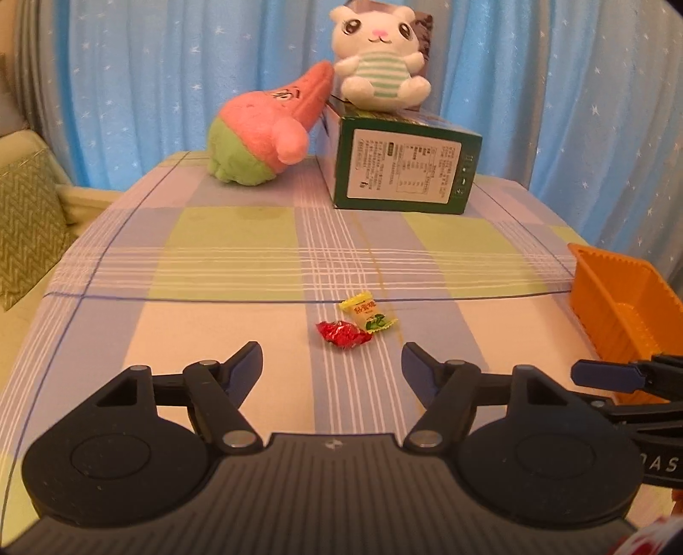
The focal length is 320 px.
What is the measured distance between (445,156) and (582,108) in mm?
588

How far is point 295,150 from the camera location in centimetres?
39.1

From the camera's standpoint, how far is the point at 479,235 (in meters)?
0.412

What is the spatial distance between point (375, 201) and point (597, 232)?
2.798ft

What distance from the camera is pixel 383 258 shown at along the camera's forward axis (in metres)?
0.342

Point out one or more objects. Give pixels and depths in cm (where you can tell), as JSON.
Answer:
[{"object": "white plush bunny", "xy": [379, 64], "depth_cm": 34.7}, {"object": "pink-green plush", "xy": [265, 132], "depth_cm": 40.1}, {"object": "orange basket", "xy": [615, 299]}, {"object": "red-wrapped candy", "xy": [343, 334], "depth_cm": 23.6}, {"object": "green box", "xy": [406, 170], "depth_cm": 40.3}]

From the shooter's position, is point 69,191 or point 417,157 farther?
point 69,191

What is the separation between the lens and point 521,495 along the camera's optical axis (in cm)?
3.9

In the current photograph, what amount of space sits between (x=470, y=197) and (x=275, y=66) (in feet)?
1.804

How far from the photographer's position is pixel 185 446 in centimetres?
5.4

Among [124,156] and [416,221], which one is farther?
[124,156]

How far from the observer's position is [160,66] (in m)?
0.661

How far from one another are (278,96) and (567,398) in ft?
1.697

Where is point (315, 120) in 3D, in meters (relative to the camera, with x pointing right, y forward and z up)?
(-0.028, 0.474, 0.242)

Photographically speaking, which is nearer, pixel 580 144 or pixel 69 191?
pixel 580 144

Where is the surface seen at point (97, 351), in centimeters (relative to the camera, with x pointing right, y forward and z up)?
(-19.3, 20.3, -6.6)

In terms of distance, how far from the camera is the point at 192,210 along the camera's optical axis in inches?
15.22

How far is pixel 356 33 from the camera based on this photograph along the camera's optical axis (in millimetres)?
338
